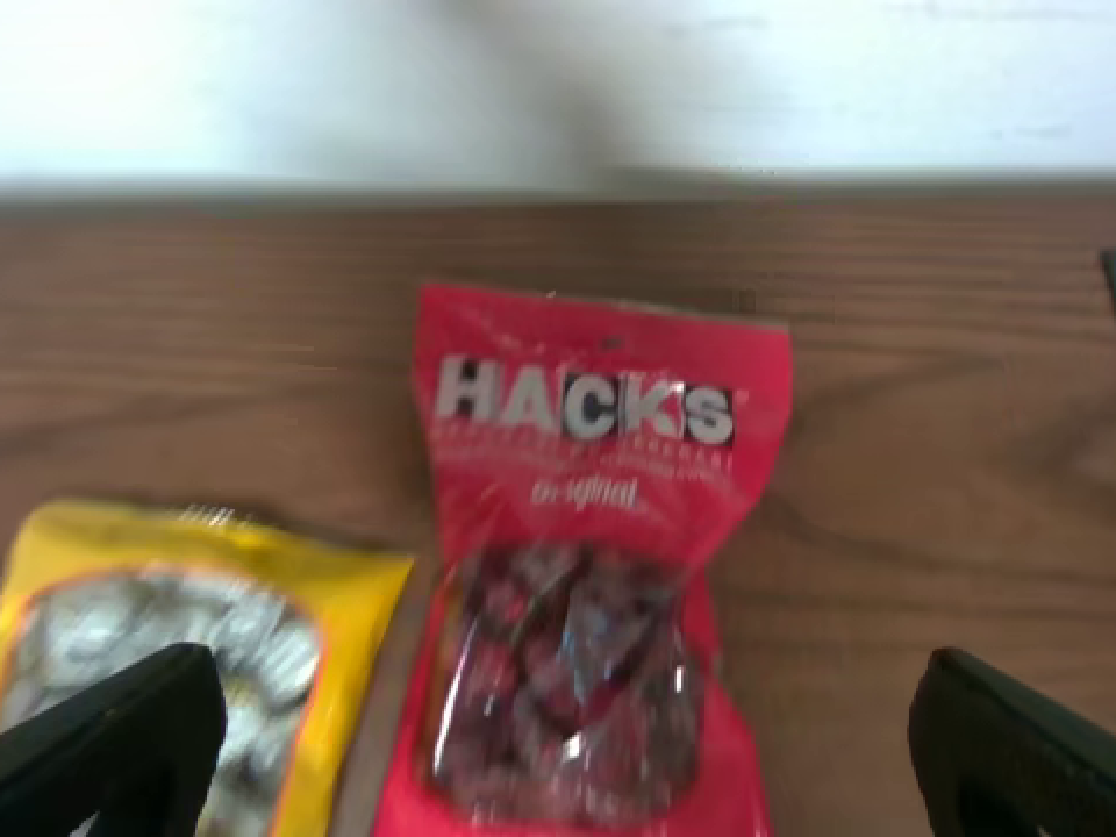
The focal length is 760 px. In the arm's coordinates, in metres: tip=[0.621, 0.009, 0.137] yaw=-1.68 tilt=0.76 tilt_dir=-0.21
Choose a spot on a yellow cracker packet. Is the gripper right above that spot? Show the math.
Yellow cracker packet: at (133, 580)
Going straight down, the gripper lands at: (518, 668)
Error right in the image ≈ -0.103 m
Error up in the image ≈ 0.021 m
Image right, in the arm's axes = (cos(yaw), sin(yaw)) = (cos(-1.68), sin(-1.68)) = (-0.109, -0.994)
Image up, in the arm's axes = (-sin(yaw), cos(yaw)) = (0.994, -0.109)
Move = error right · image right + error up · image up = -0.103 · (-0.109, -0.994) + 0.021 · (0.994, -0.109) = (0.032, 0.100) m
Goal = tip + move = (0.621, 0.009) + (0.032, 0.100) = (0.653, 0.109) m
Distance to move = √(0.032² + 0.100²) = 0.105 m
Lined up (within 0.02 m)? 0.105 ≥ 0.02, so no
